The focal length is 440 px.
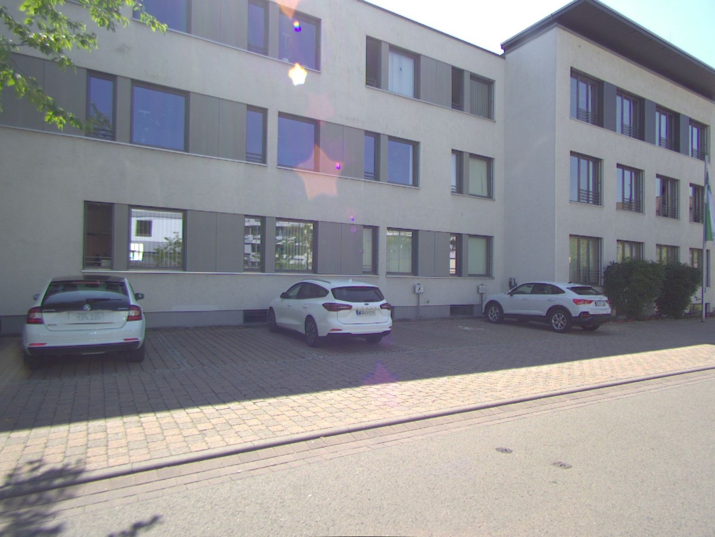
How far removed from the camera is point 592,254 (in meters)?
18.9

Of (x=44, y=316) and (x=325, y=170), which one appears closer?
(x=44, y=316)

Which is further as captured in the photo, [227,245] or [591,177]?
[591,177]

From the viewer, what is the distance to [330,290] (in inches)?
374

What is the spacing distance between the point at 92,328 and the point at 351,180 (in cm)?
1006

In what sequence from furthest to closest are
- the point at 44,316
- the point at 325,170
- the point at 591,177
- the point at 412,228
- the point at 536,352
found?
the point at 591,177
the point at 412,228
the point at 325,170
the point at 536,352
the point at 44,316

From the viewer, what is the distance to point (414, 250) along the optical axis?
55.4 feet

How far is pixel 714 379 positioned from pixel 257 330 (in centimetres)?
954

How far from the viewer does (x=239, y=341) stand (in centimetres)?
973

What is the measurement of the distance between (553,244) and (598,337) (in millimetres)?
5910

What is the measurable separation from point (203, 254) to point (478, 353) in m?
8.27

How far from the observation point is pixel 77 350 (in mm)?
8129

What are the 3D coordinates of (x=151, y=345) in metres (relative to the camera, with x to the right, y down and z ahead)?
(-4.02, 1.44, 8.69)

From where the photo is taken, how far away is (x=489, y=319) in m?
15.8

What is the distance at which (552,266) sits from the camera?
1702 centimetres

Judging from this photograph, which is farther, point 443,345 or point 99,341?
point 443,345

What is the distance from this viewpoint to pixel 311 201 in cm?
1461

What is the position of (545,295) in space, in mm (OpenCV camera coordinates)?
(6118, 844, 14156)

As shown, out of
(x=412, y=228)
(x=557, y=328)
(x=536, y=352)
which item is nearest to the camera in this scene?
(x=536, y=352)

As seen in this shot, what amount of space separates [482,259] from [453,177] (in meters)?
3.81

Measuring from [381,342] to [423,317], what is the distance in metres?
6.18

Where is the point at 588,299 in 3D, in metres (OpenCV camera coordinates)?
(7.11, 0.91, 13.36)

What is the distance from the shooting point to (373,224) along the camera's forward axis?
52.8ft
